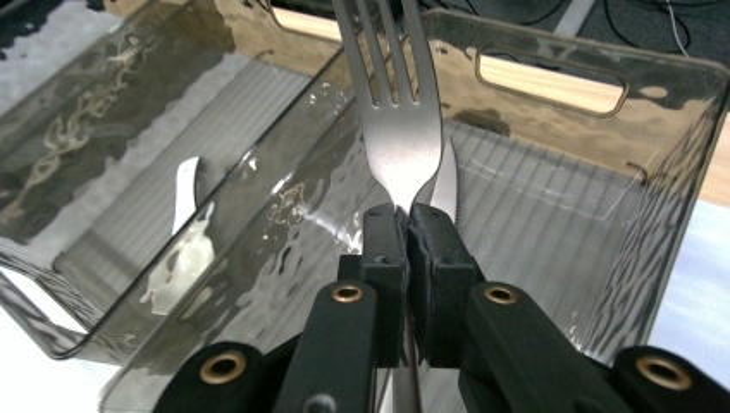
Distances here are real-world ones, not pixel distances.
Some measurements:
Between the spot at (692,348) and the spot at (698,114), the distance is 5 inches.
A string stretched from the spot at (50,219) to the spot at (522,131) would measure 14 inches.
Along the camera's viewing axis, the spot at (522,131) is 10 inches out.
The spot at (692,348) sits 7 inches from the camera.
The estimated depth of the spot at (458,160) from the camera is 10 inches.
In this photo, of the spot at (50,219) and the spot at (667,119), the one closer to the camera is the spot at (667,119).
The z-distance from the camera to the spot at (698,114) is 7 inches.
